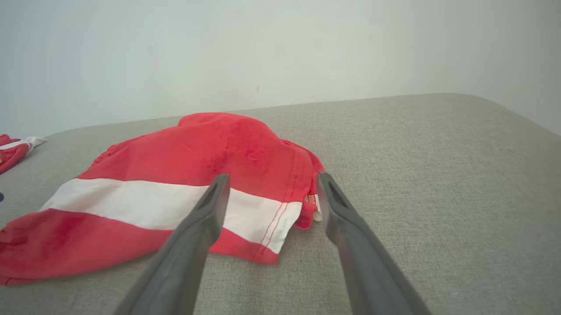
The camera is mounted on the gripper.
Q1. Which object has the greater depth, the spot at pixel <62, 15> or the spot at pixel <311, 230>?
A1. The spot at pixel <62, 15>.

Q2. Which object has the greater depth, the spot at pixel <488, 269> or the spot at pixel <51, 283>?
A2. The spot at pixel <51, 283>.

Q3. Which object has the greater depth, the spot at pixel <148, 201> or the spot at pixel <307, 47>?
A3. The spot at pixel <307, 47>.

